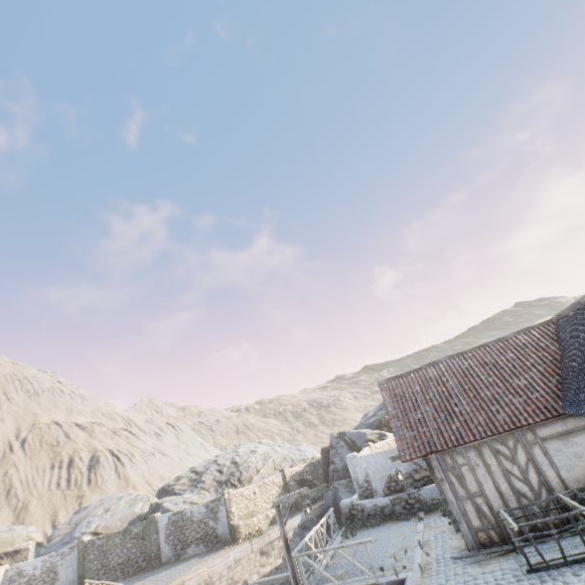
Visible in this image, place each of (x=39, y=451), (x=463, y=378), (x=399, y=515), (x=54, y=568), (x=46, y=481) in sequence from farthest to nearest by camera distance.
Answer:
(x=39, y=451) → (x=46, y=481) → (x=54, y=568) → (x=399, y=515) → (x=463, y=378)

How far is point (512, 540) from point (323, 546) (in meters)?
8.80

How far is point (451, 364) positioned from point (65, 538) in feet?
115

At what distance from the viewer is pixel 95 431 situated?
63907 mm

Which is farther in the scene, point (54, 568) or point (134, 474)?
point (134, 474)

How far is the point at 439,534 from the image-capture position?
12.4 meters

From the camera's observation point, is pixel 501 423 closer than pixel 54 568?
Yes

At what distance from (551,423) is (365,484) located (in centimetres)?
1065

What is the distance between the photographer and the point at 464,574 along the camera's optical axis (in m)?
9.17

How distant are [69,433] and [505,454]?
74.4 m

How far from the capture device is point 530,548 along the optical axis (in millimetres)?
9097

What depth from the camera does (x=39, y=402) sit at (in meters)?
72.4

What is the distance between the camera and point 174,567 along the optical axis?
2111cm

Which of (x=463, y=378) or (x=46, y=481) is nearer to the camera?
(x=463, y=378)

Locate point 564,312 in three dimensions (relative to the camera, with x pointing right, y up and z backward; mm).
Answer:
(10436, -773, -12318)

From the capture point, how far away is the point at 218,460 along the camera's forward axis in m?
36.7

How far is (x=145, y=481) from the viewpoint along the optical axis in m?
52.6

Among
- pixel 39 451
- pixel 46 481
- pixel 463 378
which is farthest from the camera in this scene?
pixel 39 451

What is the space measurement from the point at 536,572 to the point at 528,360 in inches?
271

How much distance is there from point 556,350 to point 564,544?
254 inches

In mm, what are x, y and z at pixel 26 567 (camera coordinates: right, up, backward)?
(-20359, -21054, -24146)

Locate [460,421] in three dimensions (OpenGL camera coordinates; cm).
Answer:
(609, -470, -1164)

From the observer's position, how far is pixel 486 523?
33.5 feet
